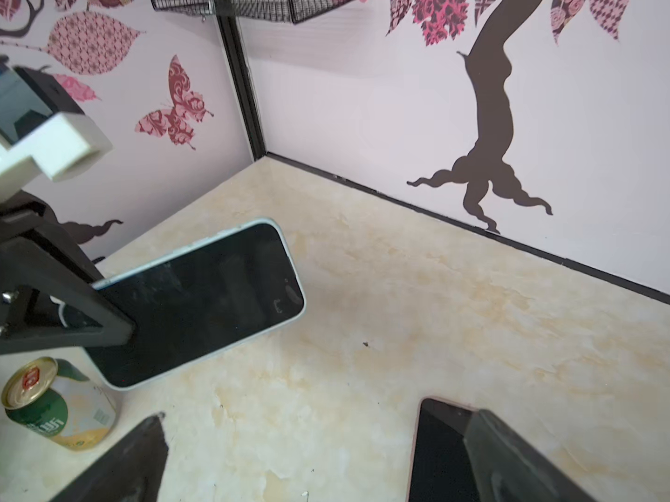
the phone at (219, 292) offset left or right (mm) ... left 63
the phone at (219, 292) depth (mm) ... 209
